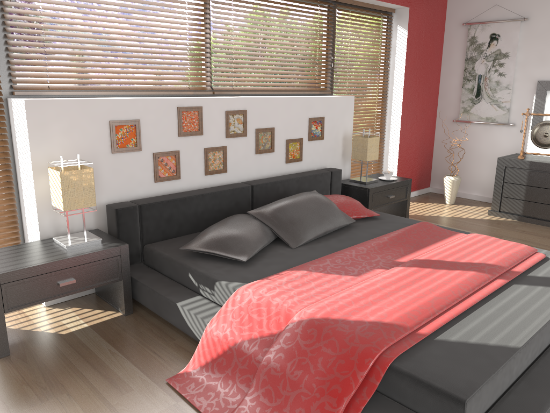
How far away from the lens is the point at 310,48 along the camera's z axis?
445 cm

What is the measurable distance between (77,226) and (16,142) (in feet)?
1.94

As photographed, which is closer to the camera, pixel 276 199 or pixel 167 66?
pixel 167 66

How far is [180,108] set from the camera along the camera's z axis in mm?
3224

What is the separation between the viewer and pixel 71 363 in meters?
2.26

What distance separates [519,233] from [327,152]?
1912 millimetres

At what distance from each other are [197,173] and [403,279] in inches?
67.0

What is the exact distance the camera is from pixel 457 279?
93.6 inches

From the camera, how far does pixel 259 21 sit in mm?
3921

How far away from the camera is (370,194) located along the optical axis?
421cm

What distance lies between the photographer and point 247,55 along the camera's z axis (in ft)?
13.0

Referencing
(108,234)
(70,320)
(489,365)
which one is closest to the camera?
(489,365)

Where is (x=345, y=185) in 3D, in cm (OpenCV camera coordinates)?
(64, -19, 438)

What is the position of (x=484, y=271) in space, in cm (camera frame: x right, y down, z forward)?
(110, 34, 249)

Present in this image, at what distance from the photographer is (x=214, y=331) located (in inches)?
86.2

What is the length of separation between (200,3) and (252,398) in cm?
283

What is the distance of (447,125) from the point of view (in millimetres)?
5764

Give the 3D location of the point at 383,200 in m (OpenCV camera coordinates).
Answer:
(1.00, -0.06, 4.39)

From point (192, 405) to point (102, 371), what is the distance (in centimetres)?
52

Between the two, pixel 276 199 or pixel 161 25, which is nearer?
pixel 161 25

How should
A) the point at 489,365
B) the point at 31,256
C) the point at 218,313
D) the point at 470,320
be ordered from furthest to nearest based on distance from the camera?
the point at 31,256
the point at 218,313
the point at 470,320
the point at 489,365

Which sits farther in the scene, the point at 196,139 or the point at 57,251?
the point at 196,139

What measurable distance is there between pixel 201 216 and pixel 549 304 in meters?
2.12
